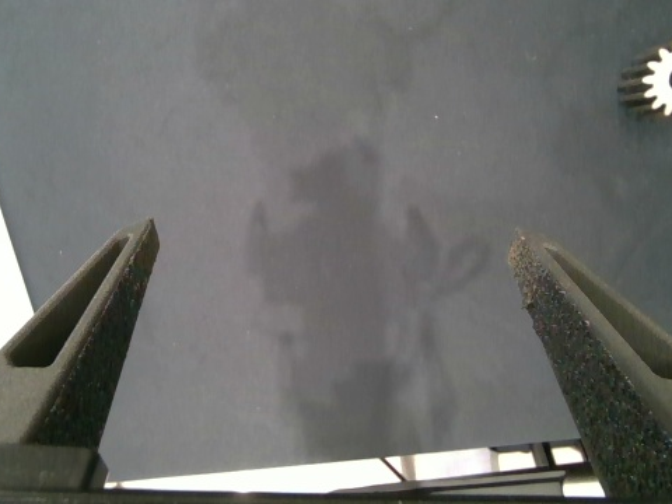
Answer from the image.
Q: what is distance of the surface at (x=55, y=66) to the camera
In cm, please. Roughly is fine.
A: 29 centimetres, roughly.
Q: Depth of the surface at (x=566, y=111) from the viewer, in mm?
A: It's roughly 303 millimetres from the lens.
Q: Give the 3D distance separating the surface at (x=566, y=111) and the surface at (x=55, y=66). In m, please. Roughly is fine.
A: 0.34 metres or so.
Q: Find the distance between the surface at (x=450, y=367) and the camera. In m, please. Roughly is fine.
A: I'd say 0.34 metres.
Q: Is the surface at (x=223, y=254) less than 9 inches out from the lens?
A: No
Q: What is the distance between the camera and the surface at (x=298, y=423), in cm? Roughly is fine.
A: Roughly 36 centimetres.
